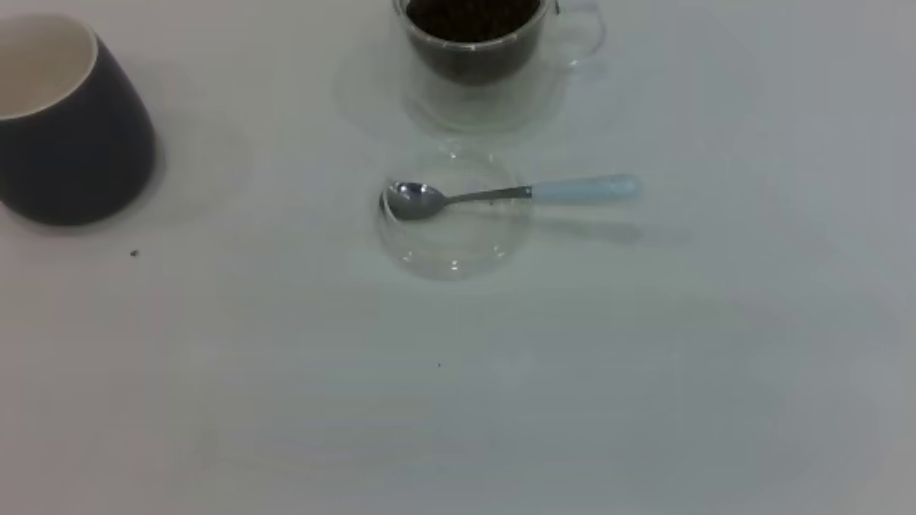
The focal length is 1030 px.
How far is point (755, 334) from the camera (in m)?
0.536
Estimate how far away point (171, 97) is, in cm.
63.4
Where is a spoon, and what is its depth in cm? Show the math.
Position in the image: (412, 200)
Opposite edges: (381, 201), (637, 193)
Apparent span = sqrt((637 - 381)^2 + (201 - 193)^2) = 256 px
Physical span ≈ 14.4 cm
Distance = focal length * physical span / apparent span = 1030 * 14.4 / 256 = 57.9 cm
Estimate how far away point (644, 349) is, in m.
0.533
